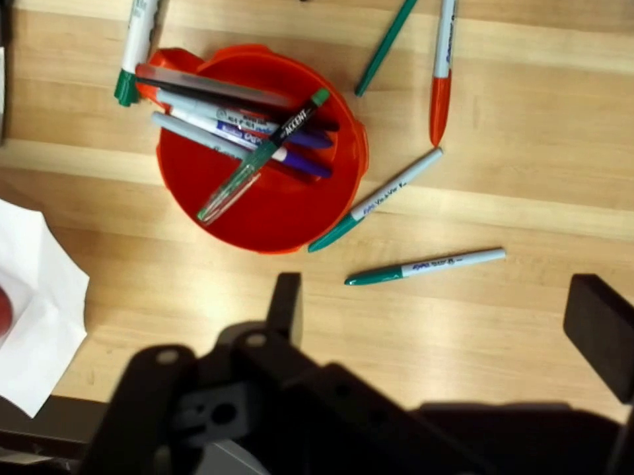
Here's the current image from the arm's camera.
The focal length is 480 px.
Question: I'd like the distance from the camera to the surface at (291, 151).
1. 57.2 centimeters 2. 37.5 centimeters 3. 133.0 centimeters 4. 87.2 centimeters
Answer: 2

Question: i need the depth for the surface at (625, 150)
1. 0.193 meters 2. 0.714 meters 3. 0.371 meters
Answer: 3

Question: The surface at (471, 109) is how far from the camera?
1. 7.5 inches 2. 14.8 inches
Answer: 2

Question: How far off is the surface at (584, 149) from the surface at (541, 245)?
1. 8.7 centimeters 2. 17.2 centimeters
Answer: 1

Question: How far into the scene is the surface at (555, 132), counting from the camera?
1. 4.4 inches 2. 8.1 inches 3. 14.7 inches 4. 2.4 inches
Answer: 3

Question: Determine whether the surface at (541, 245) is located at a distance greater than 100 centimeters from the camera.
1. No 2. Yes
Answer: 1

